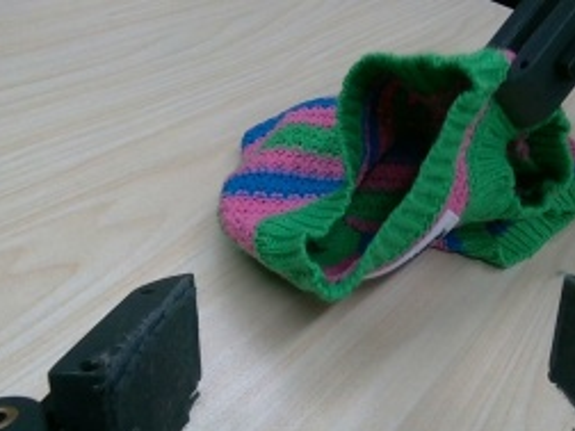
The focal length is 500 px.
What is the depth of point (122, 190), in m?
0.221
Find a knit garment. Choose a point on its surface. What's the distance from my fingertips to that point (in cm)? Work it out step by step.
Where the fingertips would meet: at (375, 306), depth ≈ 11.4 cm
Knit garment: at (391, 169), depth ≈ 21.3 cm
Forward = object depth - fingertip depth = 21.3 - 11.4 = 9.9 cm
Right of the fingertips ≈ 1.5 cm
Down from the fingertips ≈ -5.2 cm
Straight-line distance = sqrt(forward^2 + right^2 + down^2) = sqrt(9.9^2 + 1.5^2 + (-5.2)^2) = 11.3 cm
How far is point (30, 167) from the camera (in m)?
0.222
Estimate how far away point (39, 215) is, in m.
0.203
